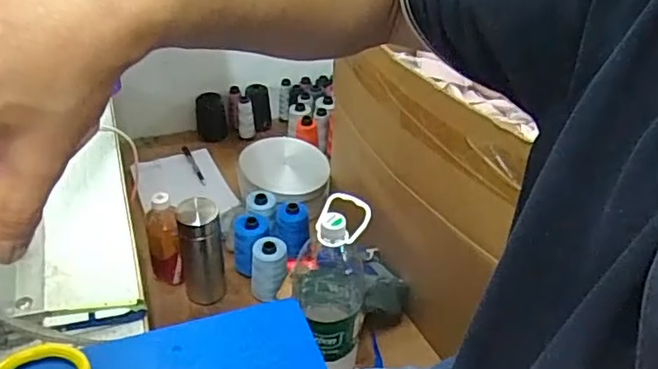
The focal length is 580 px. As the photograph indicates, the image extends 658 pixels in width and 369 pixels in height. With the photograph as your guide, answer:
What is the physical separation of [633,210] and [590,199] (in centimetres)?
2.3

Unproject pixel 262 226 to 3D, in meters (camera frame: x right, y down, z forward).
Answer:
(-0.122, 0.077, 1.068)

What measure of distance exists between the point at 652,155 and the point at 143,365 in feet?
1.287

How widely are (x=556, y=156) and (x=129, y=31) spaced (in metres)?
0.215

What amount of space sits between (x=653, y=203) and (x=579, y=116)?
55 mm

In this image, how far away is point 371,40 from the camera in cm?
40.0

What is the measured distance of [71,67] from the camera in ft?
0.812

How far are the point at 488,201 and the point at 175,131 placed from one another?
1.008m

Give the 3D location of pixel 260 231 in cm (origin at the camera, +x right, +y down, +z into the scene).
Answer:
(-12.5, 8.6, 106.5)

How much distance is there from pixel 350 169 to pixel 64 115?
0.820 m

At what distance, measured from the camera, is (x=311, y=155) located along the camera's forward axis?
1.286 metres

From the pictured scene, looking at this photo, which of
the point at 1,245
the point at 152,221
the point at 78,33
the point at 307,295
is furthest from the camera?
the point at 152,221

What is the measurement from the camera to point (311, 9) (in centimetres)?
33.3

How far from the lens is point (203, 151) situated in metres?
1.410

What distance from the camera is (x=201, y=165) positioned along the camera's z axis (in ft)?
4.544

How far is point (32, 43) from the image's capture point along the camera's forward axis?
240 millimetres

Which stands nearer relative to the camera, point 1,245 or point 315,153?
point 1,245

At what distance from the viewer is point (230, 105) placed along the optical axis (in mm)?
1416

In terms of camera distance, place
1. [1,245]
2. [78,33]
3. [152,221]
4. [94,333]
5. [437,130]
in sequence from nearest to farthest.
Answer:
[78,33]
[1,245]
[94,333]
[437,130]
[152,221]

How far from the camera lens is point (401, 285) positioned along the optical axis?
3.207 ft

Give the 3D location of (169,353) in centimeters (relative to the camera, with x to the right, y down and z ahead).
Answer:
(-13.1, 13.9, 47.5)

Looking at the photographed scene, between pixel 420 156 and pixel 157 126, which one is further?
pixel 157 126

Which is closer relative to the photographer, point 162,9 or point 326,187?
point 162,9
